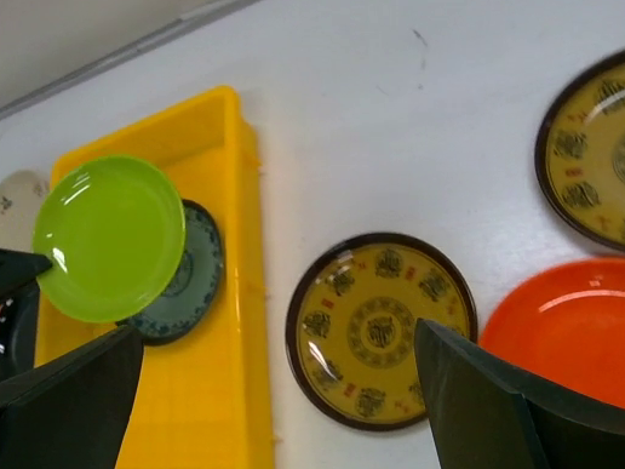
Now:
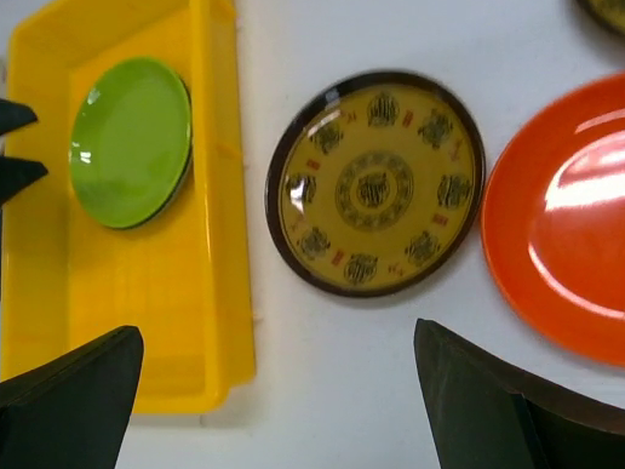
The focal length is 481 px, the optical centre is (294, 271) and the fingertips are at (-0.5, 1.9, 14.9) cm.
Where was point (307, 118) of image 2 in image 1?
[323, 263]
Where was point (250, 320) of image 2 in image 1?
[270, 439]
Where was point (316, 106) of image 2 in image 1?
[331, 254]
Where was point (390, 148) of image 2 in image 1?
[395, 296]
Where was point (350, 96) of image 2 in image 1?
[360, 249]
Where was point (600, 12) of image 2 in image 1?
[564, 206]
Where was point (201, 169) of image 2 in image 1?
[233, 288]
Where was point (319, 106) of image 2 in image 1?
[333, 255]
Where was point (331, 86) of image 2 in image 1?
[344, 240]
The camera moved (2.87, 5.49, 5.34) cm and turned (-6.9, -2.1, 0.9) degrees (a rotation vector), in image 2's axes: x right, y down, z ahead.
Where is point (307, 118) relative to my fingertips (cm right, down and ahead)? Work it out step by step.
Same point in image 1: (323, 263)
Lens distortion: small
Without the rotation = (323, 263) rotated by (6.9, 2.1, -0.9) degrees = (341, 204)
Disparity in y = 204 - 118 = 86 px
Pixels from centre = 204 - 271 = -67 px
Depth = (focal length · move down - pixels from centre · move ahead) / disparity = (481 · 5.49 - (-67) · 5.34) / 86 = (2640.69 - (-357.78)) / 86 = 2998.47 / 86 = 34.9 cm
Right of the camera = (x - centre x) · depth / focal length = (307 - 294) · 34.9 / 481 = 0.9 cm
Down from the camera = (y - centre y) · depth / focal length = (118 - 271) · 34.9 / 481 = -11.1 cm
Offset = (right, down, depth) - fingertips = (0.9, -11.1, 34.9) - (-0.5, 1.9, 14.9) = (1.4, -13.0, 20.0) cm
If I closed now, would that point be between the fingertips? no
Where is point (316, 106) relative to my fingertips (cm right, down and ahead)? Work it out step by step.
Same point in image 1: (331, 254)
Lens distortion: small
Without the rotation = (331, 254) rotated by (6.9, 2.1, -0.9) degrees = (349, 195)
Disparity in y = 195 - 106 = 89 px
Pixels from centre = 195 - 271 = -76 px
Depth = (focal length · move down - pixels from centre · move ahead) / disparity = (481 · 5.49 - (-76) · 5.34) / 89 = (2640.69 - (-405.84)) / 89 = 3046.53 / 89 = 34.2 cm
Right of the camera = (x - centre x) · depth / focal length = (316 - 294) · 34.2 / 481 = 1.6 cm
Down from the camera = (y - centre y) · depth / focal length = (106 - 271) · 34.2 / 481 = -11.7 cm
Offset = (right, down, depth) - fingertips = (1.6, -11.7, 34.2) - (-0.5, 1.9, 14.9) = (2.1, -13.6, 19.3) cm
If I closed now, would that point be between the fingertips? no
